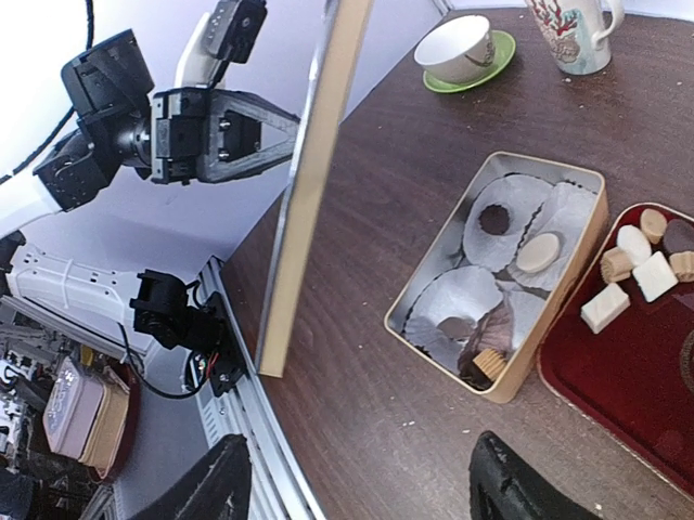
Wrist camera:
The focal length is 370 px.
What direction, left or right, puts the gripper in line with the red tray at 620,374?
right
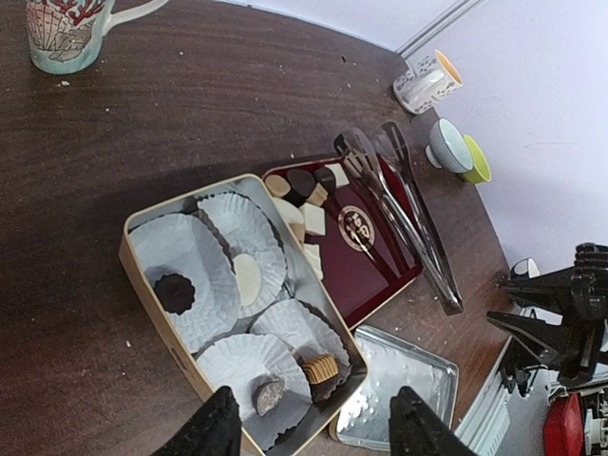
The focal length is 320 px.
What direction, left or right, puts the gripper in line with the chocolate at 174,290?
left
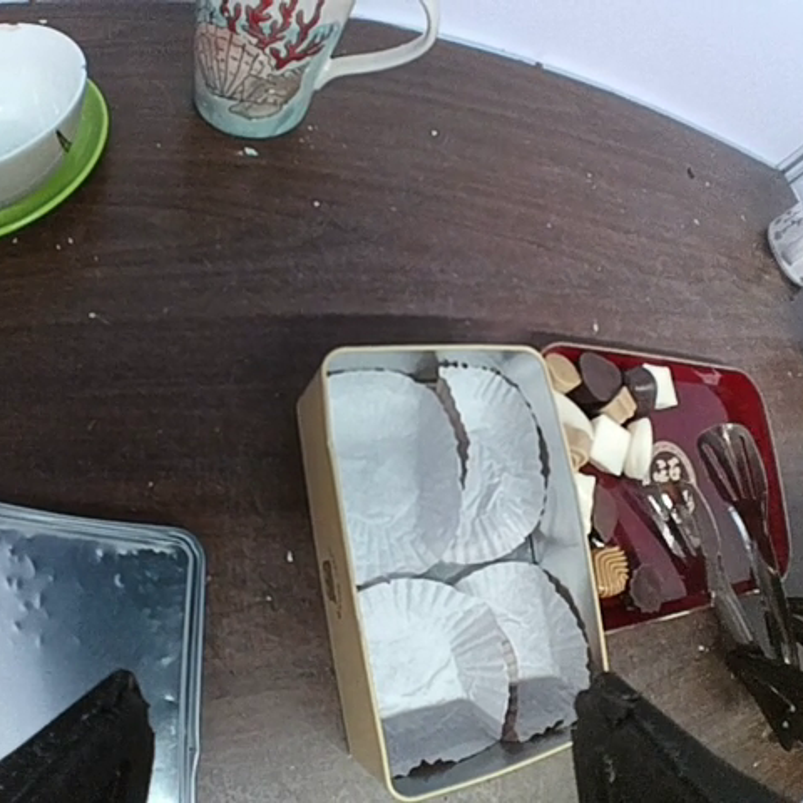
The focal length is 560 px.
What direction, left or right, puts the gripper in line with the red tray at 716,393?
right
